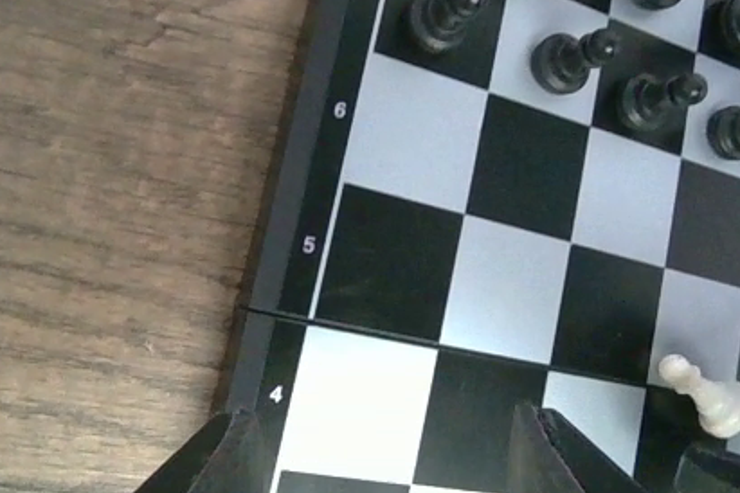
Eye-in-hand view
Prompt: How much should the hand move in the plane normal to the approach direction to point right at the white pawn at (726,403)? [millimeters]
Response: 90 mm right; 56 mm down

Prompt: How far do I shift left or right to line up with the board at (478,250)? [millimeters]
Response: 23 mm right

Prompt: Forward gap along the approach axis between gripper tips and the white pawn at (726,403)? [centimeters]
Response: approx. 7.3 cm

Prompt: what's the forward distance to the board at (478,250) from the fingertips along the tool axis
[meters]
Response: approx. 0.080 m

